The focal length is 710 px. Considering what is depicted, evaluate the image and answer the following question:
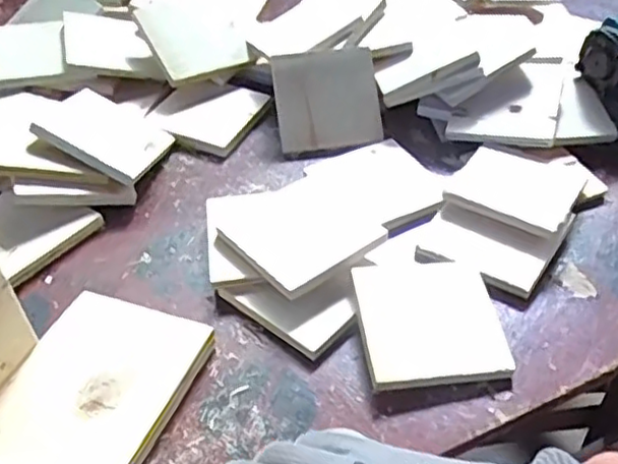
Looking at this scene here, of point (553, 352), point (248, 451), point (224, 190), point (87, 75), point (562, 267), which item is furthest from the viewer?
point (87, 75)

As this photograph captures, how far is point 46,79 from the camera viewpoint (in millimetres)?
646

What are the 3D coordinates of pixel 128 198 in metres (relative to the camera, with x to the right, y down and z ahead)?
(-0.143, -0.026, 0.562)

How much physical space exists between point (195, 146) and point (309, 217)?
142 millimetres

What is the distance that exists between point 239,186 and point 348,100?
0.405 ft

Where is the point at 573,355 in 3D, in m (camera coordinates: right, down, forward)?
(0.174, 0.081, 0.460)

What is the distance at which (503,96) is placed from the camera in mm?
599

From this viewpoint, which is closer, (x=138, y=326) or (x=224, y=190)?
(x=138, y=326)

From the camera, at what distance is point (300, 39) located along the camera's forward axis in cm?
66.3

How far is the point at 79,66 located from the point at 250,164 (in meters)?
0.190

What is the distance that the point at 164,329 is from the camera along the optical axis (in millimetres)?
458

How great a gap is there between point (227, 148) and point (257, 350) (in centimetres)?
21.4

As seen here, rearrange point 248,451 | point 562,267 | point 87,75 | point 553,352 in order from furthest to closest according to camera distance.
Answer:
point 87,75, point 562,267, point 553,352, point 248,451

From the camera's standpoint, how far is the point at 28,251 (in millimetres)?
523

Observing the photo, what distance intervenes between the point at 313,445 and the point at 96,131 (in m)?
0.407

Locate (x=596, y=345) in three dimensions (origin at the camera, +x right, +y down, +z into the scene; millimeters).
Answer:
(192, 76, 466)

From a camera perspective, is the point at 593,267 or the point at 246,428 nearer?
the point at 246,428

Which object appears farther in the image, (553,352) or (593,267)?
(593,267)

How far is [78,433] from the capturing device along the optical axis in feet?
1.354

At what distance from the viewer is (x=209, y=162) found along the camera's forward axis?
2.000 ft

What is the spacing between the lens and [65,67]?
0.646 metres

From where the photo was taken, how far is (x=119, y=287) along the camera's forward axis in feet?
1.680

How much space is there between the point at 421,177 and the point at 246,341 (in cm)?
21.3
